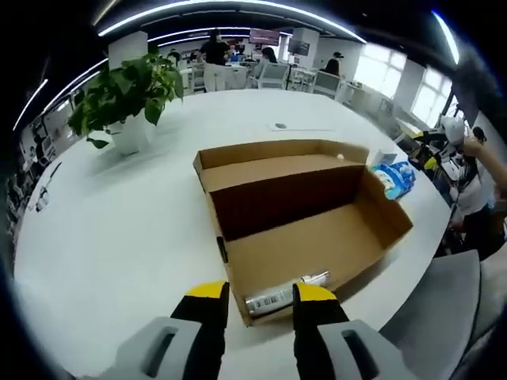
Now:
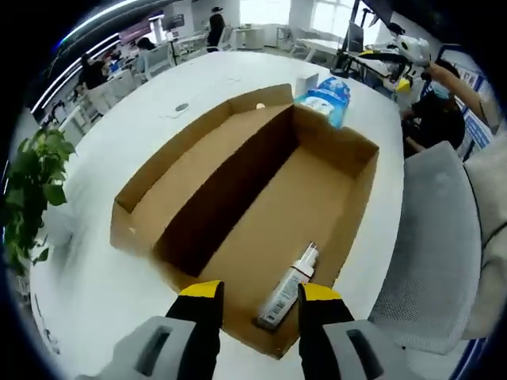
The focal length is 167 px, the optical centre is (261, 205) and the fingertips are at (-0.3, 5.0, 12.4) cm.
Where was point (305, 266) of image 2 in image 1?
[311, 283]
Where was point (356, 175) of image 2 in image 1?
[385, 245]
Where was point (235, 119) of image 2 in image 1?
[317, 156]
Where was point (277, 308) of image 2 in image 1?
[269, 300]
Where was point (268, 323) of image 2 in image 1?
[254, 310]
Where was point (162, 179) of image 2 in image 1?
[238, 164]
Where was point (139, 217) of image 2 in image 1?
[210, 174]
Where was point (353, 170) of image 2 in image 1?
[385, 240]
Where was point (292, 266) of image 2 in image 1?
[302, 278]
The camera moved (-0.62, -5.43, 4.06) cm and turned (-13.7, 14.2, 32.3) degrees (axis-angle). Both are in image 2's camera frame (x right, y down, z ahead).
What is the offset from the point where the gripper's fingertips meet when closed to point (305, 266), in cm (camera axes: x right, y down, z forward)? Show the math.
Same point in image 1: (311, 283)
Lens distortion: large, but it has little effect on this depth
Corrected for the turn = (311, 283) rotated by (13.7, -14.2, -32.3) degrees = (288, 214)
Disparity in y = 214 - 266 = -52 px
Pixels from centre = 214 - 205 = 9 px
Depth = (focal length × move down - pixels from centre × move ahead) / disparity = (167 × (-5.43) - 9 × 4.06) / (-52) = (-906.81 - 36.54) / (-52) = -943.35 / (-52) = 18.1 cm
Right of the camera ≈ 5.1 cm
Down from the camera ≈ 7.1 cm
From the fingertips = (right, down, depth) - fingertips = (5.1, 7.1, 18.1) - (-0.3, 5.0, 12.4) = (5.4, 2.1, 5.7) cm
If I closed now, would that point be between the fingertips? no
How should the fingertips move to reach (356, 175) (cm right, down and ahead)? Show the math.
Same point in image 1: (385, 245)
Lens distortion: too large to triangulate
Estimated depth ≈ 25.9 cm
Right of the camera ≈ 16.8 cm
Down from the camera ≈ -5.4 cm
From the fingertips = (right, down, depth) - fingertips = (16.8, -5.4, 25.9) - (-0.3, 5.0, 12.4) = (17.1, -10.4, 13.5) cm
If I closed now, would that point be between the fingertips? no
